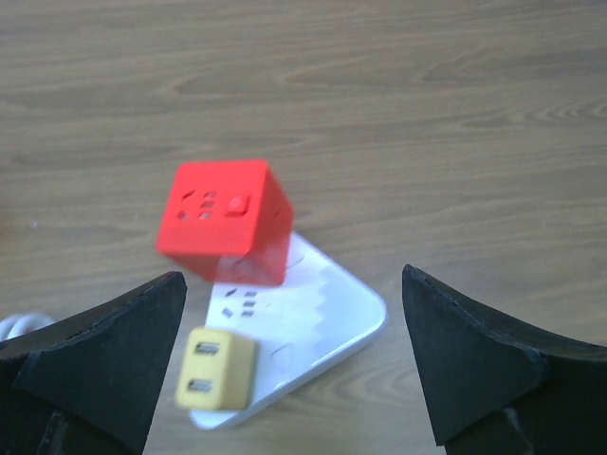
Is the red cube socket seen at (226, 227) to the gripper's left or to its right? Left.
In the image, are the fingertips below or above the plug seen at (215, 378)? Above.
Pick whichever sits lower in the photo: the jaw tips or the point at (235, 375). The point at (235, 375).
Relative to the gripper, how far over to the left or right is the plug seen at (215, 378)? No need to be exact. Left: 38 mm.
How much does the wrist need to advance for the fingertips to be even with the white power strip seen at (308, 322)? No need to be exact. Approx. 23 mm.
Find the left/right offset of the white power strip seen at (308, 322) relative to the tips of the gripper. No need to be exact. Right: 7 mm.
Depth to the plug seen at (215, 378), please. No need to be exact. Approx. 181 mm.
